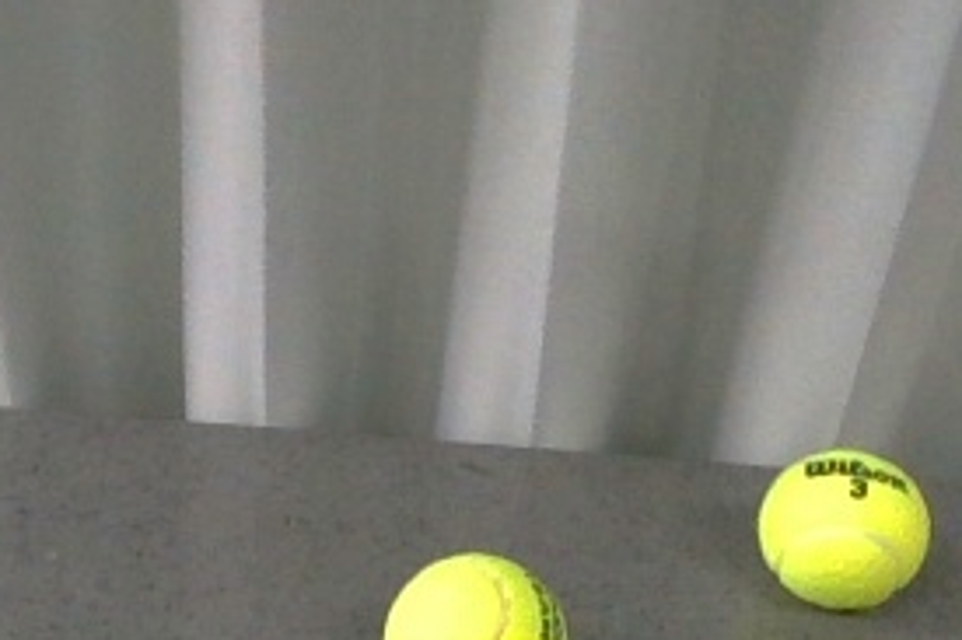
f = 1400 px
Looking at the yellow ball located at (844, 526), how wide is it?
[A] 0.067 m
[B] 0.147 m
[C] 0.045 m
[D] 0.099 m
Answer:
[A] 0.067 m
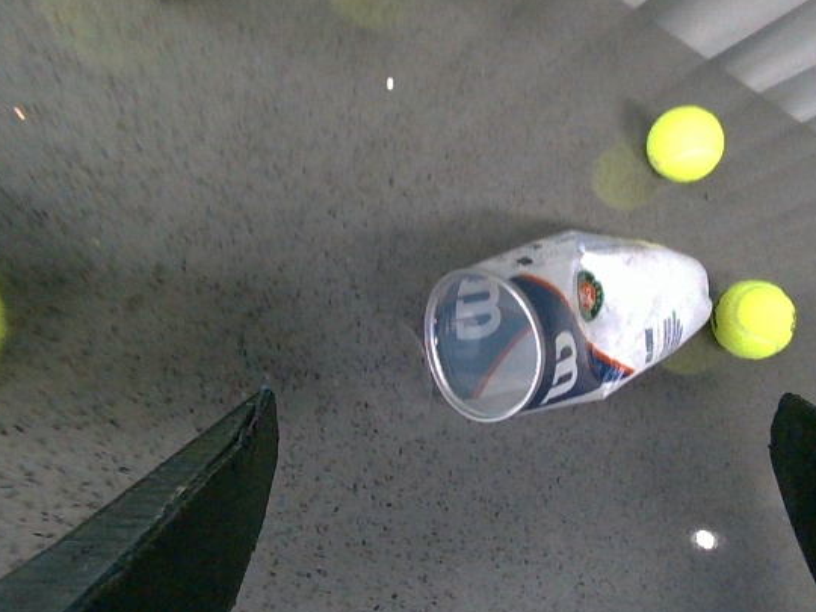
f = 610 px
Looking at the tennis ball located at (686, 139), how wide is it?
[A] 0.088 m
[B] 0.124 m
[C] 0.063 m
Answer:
[C] 0.063 m
